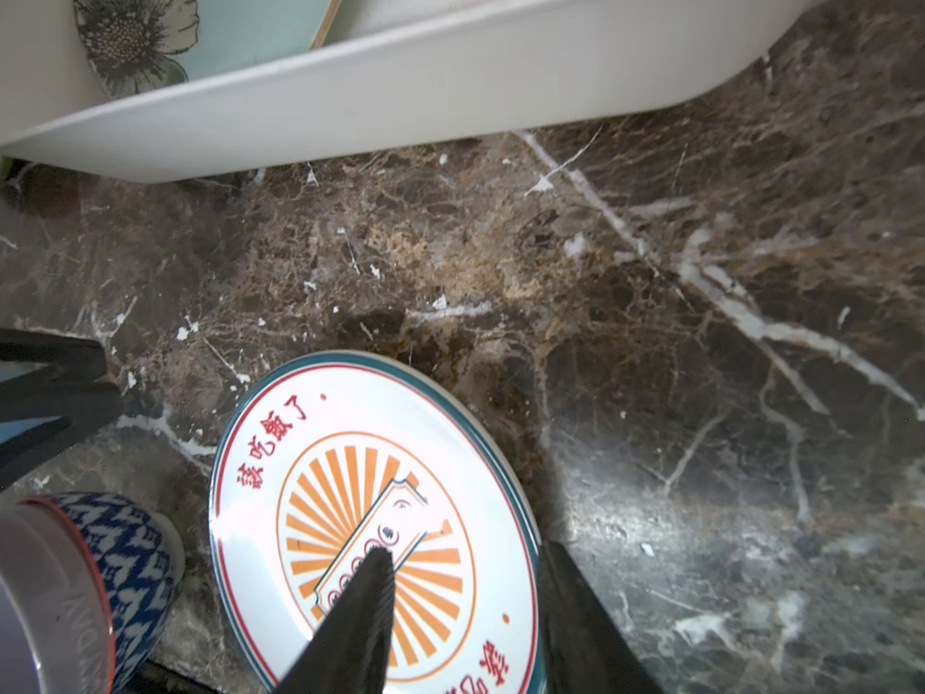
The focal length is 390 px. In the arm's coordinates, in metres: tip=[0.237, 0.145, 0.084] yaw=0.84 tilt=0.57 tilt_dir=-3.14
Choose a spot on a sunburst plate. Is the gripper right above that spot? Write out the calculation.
Sunburst plate: pixel (369, 480)
Where the gripper would land: (522, 477)
Offset right in the picture ≈ -0.076 m
Offset up in the picture ≈ -0.016 m
Picture right, in the arm's axes = (cos(yaw), sin(yaw)) = (cos(0.84), sin(0.84)) = (0.667, 0.745)
Picture up, in the arm's axes = (-sin(yaw), cos(yaw)) = (-0.745, 0.667)
Move = offset right · picture right + offset up · picture up = -0.076 · (0.667, 0.745) + (-0.016) · (-0.745, 0.667) = (-0.039, -0.067) m
New position = tip + move = (0.237, 0.145) + (-0.039, -0.067) = (0.198, 0.078) m
Length of the move = √((-0.039)² + (-0.067)²) = 0.078 m
Lined up (within 0.02 m)? 0.078 ≥ 0.02, so no
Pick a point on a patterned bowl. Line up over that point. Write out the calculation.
Patterned bowl: pixel (133, 558)
Where the gripper would land: (522, 477)
Offset right in the picture ≈ -0.209 m
Offset up in the picture ≈ -0.065 m
Picture right, in the arm's axes = (cos(yaw), sin(yaw)) = (cos(0.84), sin(0.84)) = (0.667, 0.745)
Picture up, in the arm's axes = (-sin(yaw), cos(yaw)) = (-0.745, 0.667)
Move = offset right · picture right + offset up · picture up = -0.209 · (0.667, 0.745) + (-0.065) · (-0.745, 0.667) = (-0.091, -0.199) m
New position = tip + move = (0.237, 0.145) + (-0.091, -0.199) = (0.146, -0.054) m
Length of the move = √((-0.091)² + (-0.199)²) = 0.219 m
Lined up before moving (within 0.02 m)? 0.219 ≥ 0.02, so no
